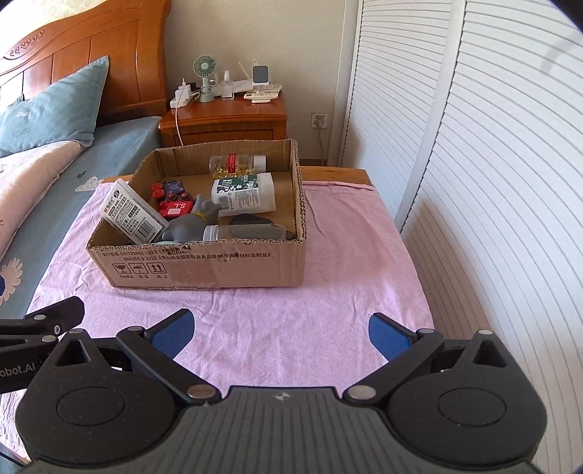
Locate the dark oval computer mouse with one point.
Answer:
(255, 221)

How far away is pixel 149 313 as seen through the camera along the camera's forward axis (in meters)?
0.29

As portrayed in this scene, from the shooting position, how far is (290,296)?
31.0cm

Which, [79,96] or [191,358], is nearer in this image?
[191,358]

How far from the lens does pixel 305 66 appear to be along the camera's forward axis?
3.491 feet

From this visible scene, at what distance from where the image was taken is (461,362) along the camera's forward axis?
0.06 m

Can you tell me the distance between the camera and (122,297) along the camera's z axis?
0.30 metres

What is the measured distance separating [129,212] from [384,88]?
0.89 metres

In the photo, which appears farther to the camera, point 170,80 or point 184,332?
point 170,80

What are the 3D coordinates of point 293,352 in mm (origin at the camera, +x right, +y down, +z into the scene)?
(11, 105, 265)

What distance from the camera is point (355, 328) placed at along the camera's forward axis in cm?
28.3

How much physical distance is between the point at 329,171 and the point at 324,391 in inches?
19.10

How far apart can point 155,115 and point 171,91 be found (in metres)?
0.17

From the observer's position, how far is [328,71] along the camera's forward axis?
1.09 metres

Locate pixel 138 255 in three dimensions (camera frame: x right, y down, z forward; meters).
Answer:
(-0.154, 0.005, 0.261)

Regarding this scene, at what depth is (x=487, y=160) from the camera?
35.5cm

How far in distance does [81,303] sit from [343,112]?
1.38 m

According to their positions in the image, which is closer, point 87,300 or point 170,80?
point 87,300
